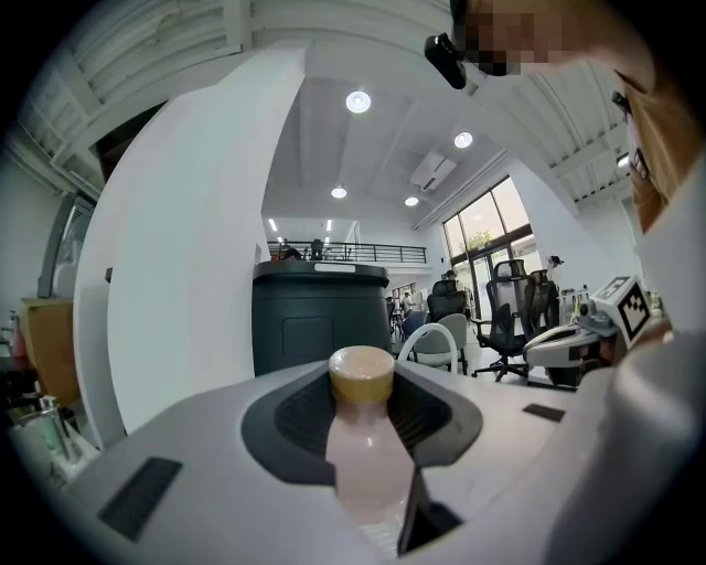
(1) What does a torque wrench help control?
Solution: How tightly a fastener is turned
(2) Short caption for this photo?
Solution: Gripper holding a capped bottle indoors
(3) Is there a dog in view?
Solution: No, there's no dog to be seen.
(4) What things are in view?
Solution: A capped bottle in a gripper, a dark lidded bin, office chairs, a white wall or panel, ceiling lights, tall windows and part of a person.
(5) How far away does the surface at 316,243 sit from the point where this was shot? (Unit: m) Round it.
Solution: ~5.6 meters
